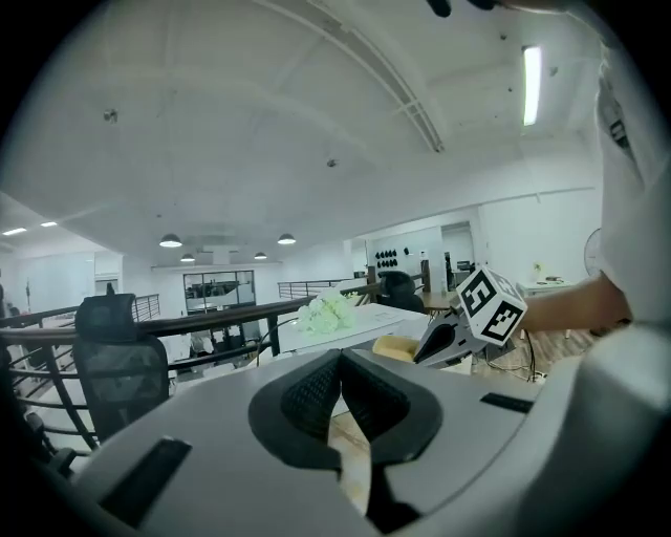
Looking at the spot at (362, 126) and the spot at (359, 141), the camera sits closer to the spot at (362, 126).
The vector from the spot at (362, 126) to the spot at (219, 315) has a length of 3.25 m.
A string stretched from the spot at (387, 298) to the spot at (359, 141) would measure 3.01 m.
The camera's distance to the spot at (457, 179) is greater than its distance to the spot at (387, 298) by 1.31 m.
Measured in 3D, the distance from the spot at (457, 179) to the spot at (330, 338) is 3.66 m.
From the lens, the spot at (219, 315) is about 0.68 m away.
